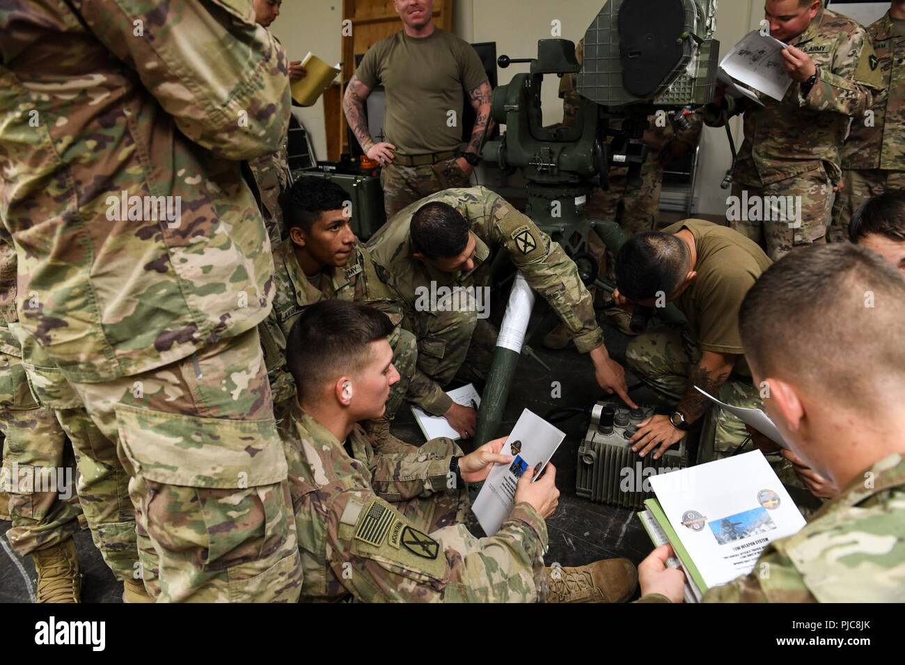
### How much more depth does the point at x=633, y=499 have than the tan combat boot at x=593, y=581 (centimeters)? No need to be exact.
36 centimeters

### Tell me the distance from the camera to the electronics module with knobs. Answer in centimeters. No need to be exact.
245 centimeters

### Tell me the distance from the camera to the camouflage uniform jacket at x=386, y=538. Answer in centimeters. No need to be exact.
169 centimeters

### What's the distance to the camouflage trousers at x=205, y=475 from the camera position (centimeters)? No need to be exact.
154 centimeters

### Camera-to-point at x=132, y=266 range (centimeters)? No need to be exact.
149 centimeters

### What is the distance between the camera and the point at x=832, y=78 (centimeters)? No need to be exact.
292 centimeters

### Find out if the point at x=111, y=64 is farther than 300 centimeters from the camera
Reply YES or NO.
NO

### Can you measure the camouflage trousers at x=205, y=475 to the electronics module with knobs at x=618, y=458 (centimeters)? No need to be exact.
127 centimeters

